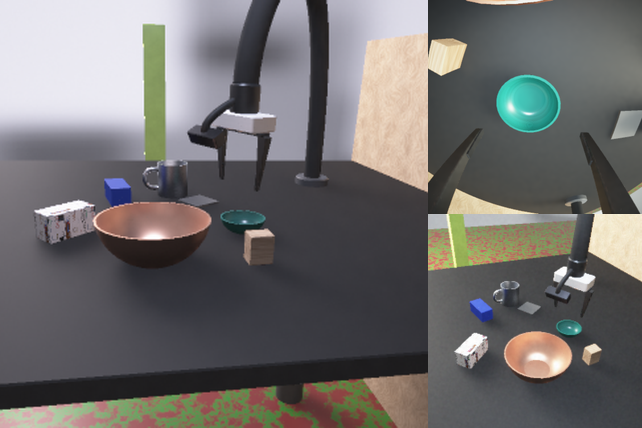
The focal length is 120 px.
What's the camera depth reading for the block @ (445, 55)?
Looks like 0.114 m.
How far away does point (565, 54) sit from the point where this was shot?
It's 0.154 m away.
Does the gap between the lens and the bowl @ (528, 103) exceed 0.4 m? Return a boolean.
False
What's the distance to point (551, 49) from the camera position?
0.152 m or so.
